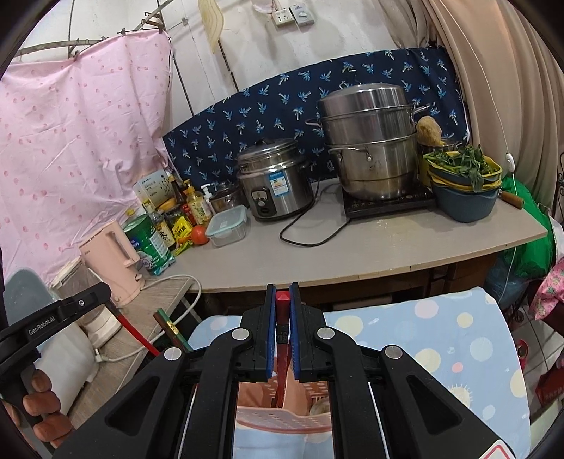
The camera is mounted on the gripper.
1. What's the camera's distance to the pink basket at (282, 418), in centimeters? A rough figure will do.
around 18 centimeters
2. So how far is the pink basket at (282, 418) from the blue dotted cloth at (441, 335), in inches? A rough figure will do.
around 11 inches
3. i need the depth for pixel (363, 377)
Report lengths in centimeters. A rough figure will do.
around 5 centimeters
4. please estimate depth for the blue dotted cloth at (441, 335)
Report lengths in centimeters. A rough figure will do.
around 27 centimeters
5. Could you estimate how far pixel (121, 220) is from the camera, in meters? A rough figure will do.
around 0.75 meters
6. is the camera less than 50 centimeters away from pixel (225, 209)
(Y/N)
N
